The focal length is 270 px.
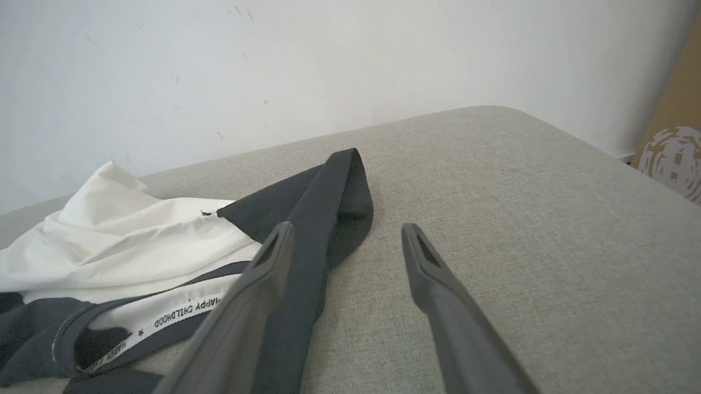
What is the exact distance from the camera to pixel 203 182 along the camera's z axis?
367 mm

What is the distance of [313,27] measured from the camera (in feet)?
1.57

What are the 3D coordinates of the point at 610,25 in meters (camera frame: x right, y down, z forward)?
(0.526, -0.341, 0.508)

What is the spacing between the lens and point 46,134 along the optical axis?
555mm

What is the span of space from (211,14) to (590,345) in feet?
2.05

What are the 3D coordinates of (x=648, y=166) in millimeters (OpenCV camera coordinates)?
(754, -76, 642)

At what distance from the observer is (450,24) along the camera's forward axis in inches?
19.30

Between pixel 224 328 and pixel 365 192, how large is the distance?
197 millimetres

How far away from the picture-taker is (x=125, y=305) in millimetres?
192

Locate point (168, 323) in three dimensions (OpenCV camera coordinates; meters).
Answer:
(-0.125, 0.089, 0.188)

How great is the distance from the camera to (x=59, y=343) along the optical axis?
166mm

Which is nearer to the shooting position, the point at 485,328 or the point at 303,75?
the point at 485,328

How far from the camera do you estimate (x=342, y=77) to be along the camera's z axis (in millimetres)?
533

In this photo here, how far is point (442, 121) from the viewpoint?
1.356 feet

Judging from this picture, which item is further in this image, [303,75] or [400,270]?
[303,75]

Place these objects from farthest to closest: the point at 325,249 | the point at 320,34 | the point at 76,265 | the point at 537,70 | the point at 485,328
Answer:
1. the point at 537,70
2. the point at 320,34
3. the point at 76,265
4. the point at 325,249
5. the point at 485,328

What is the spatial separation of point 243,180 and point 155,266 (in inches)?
6.02

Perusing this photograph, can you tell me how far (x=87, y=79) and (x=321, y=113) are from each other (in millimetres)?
451

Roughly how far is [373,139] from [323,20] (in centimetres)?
25.5

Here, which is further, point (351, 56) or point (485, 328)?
point (351, 56)

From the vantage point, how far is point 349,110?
22.58 inches

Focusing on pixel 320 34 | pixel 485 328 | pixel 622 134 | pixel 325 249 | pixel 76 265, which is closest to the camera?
pixel 485 328

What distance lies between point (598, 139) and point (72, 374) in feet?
3.24
